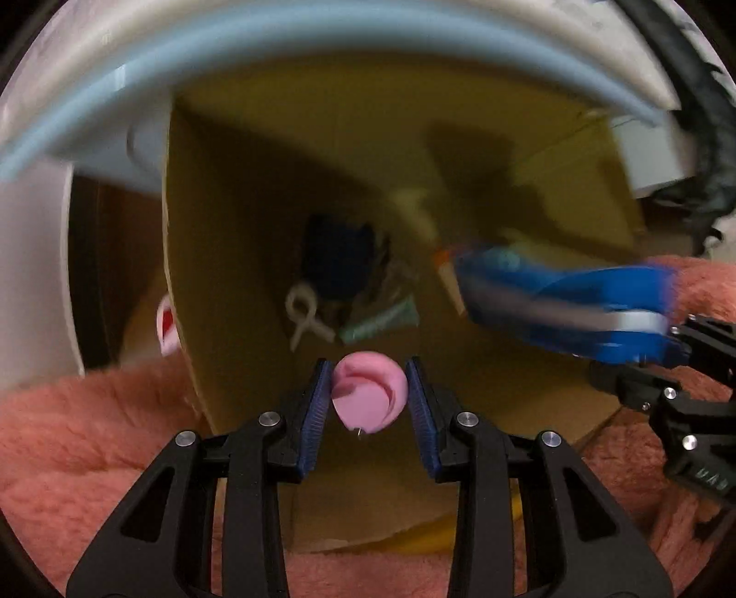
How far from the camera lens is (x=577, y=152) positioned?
8.22 inches

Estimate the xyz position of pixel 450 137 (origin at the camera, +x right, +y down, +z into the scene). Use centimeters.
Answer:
(7.2, -14.6, 21.9)

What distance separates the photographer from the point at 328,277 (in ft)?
1.214

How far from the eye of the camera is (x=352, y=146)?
0.210 metres

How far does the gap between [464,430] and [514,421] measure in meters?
0.206

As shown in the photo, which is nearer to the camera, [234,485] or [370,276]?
[234,485]

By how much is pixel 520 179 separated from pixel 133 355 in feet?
2.190

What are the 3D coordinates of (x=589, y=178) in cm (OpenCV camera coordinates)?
(22.8, -12.6, 20.8)

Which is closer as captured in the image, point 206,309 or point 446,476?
point 446,476

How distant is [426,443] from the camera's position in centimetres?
8.1

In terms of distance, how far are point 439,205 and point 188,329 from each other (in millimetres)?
388

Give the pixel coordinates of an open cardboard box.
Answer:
(239, 230)

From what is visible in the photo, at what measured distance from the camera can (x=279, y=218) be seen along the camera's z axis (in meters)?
0.357

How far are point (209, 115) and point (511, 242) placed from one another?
39.4 centimetres

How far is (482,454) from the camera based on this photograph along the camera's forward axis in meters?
0.063

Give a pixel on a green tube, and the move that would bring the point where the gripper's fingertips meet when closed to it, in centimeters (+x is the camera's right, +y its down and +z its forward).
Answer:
[382, 322], offset (1.8, -0.1, 28.0)

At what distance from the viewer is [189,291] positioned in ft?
0.406

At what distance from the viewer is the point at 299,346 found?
1.282ft
